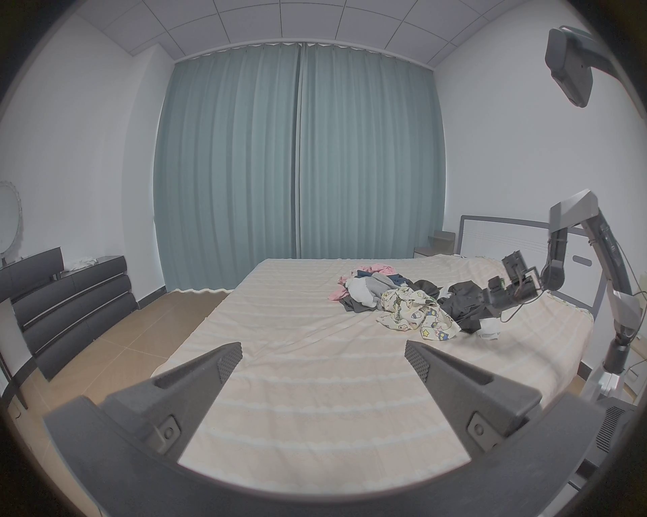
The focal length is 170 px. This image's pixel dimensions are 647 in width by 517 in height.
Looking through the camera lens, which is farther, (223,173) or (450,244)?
(450,244)

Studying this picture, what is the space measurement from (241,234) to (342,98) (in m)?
1.76

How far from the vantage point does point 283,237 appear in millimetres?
1693

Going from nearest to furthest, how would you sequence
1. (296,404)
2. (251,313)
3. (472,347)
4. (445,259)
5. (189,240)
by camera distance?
(296,404) → (472,347) → (251,313) → (445,259) → (189,240)

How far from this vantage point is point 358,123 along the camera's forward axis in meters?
1.49

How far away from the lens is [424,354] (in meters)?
0.08

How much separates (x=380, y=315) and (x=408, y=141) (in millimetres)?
1914

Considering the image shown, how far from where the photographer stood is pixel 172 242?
154.3cm

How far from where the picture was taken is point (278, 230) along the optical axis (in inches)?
65.78

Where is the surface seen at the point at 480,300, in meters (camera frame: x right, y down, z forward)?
(0.524, 0.140, 0.452)

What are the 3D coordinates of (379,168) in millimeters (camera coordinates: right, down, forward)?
(579, -922, 1619)

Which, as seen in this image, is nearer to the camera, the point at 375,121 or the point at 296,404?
the point at 296,404

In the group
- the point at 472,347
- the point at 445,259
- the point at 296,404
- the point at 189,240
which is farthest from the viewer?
the point at 189,240

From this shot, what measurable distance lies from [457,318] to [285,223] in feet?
5.03

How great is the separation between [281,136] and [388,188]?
1193 millimetres

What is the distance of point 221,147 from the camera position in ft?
4.60

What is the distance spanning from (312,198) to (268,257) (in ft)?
2.40

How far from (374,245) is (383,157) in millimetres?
935

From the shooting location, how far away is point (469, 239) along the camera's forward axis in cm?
143.6

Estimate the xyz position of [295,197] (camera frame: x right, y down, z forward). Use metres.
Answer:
(-0.266, -0.584, 1.597)

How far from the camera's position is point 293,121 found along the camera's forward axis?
55.73 inches

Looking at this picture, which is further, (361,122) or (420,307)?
(361,122)

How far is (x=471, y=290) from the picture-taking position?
0.52 meters
